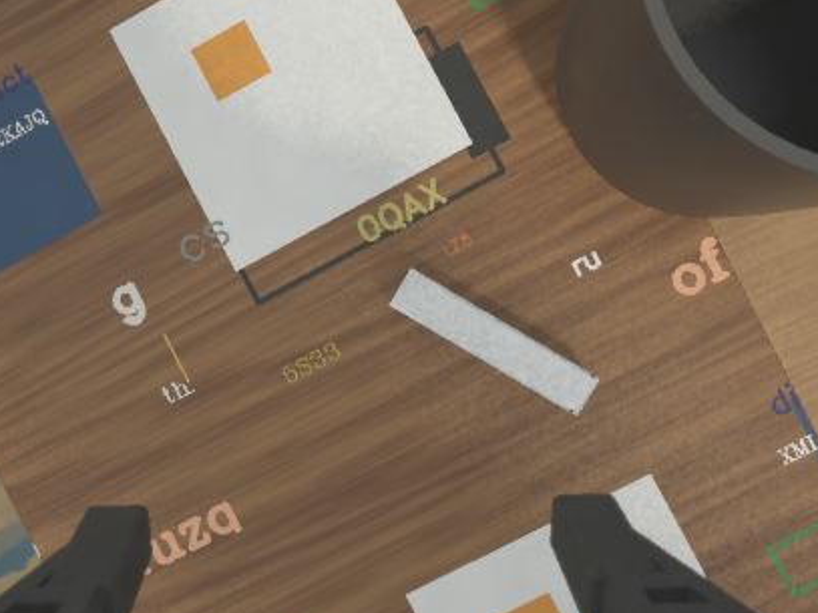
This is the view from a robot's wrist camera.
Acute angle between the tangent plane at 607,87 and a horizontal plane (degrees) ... 89
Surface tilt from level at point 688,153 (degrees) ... 89
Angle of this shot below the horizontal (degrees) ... 89
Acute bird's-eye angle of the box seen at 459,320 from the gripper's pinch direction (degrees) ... 32
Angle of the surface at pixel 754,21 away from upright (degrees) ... 90
